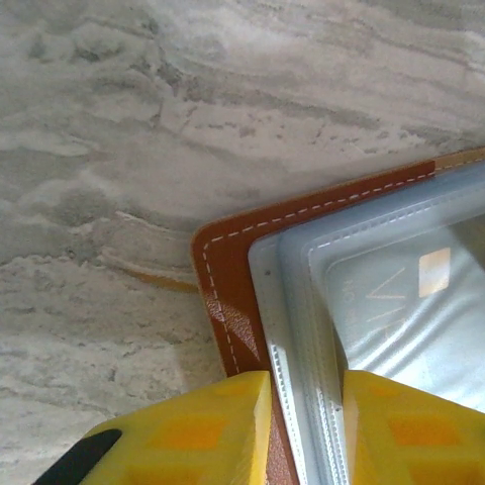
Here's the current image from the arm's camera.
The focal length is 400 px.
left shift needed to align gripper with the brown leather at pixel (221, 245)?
yes
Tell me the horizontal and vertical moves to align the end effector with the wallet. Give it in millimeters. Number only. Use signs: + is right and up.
(+1, +38)
